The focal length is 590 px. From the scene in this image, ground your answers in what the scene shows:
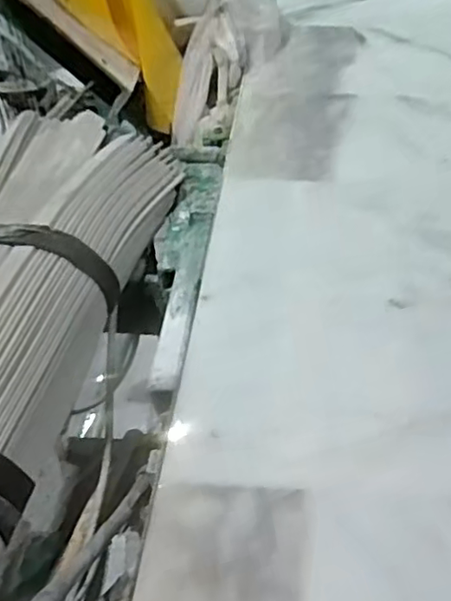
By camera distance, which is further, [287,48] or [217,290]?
[287,48]

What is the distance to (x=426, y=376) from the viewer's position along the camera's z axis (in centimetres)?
74.0

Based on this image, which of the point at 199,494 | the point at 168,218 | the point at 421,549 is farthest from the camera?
the point at 168,218

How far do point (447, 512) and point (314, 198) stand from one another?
24.29 inches

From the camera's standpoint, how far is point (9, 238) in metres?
1.046

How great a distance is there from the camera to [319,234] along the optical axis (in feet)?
3.236

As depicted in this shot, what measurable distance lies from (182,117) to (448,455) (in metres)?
0.996

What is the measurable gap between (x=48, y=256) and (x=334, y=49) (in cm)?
80.2

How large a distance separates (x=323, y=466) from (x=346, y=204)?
52.3cm

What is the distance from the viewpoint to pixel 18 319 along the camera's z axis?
37.42 inches

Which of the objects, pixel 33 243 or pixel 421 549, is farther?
pixel 33 243

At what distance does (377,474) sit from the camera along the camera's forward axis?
627 millimetres

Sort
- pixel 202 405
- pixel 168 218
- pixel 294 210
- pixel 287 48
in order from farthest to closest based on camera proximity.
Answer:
1. pixel 287 48
2. pixel 168 218
3. pixel 294 210
4. pixel 202 405

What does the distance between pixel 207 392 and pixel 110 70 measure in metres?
0.801

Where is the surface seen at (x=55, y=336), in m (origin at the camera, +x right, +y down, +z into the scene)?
(-0.252, 0.066, 0.949)

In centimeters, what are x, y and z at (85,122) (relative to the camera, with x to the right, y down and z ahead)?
(-25.0, -30.2, 127.7)

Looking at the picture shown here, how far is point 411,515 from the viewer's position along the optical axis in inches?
23.00

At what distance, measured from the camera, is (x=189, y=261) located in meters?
0.958

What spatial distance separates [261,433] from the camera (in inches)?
27.59

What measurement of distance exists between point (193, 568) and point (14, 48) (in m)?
1.843

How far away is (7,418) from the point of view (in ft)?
2.836

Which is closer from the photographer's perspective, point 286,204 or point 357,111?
point 286,204

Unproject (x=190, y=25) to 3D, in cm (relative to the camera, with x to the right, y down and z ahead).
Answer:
(-5.4, -50.9, 138.8)
